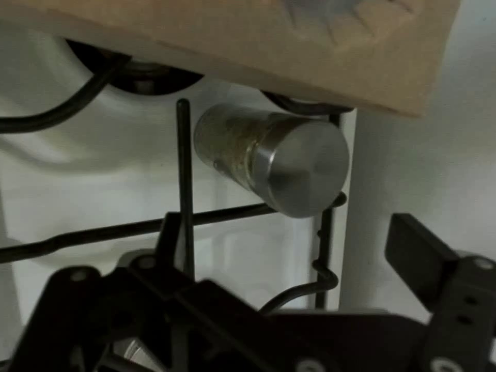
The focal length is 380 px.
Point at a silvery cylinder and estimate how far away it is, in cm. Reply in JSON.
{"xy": [283, 155], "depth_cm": 16.0}
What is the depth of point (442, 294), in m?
0.09
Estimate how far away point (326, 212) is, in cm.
28.1
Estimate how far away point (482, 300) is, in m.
0.09
